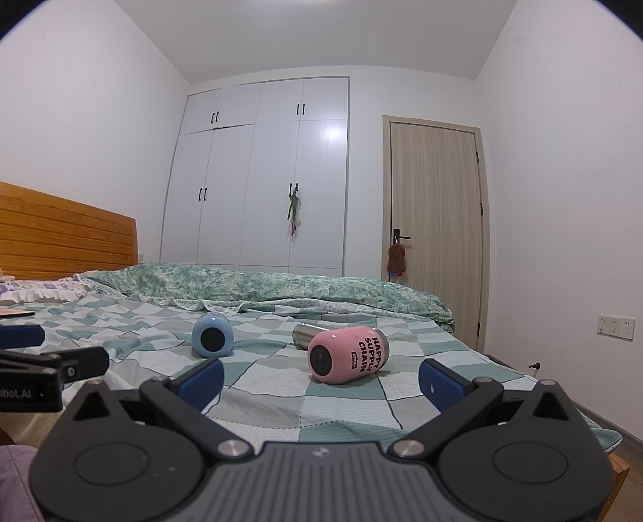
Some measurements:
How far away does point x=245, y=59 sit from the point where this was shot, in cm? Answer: Around 218 cm.
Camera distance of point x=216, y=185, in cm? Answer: The depth is 240 cm.
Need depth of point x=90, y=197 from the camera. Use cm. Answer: Point x=90, y=197 sits about 156 cm away.
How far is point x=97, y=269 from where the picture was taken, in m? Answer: About 1.60 m from the camera.
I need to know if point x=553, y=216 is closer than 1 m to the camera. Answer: Nope
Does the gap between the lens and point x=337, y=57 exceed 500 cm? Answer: Nope
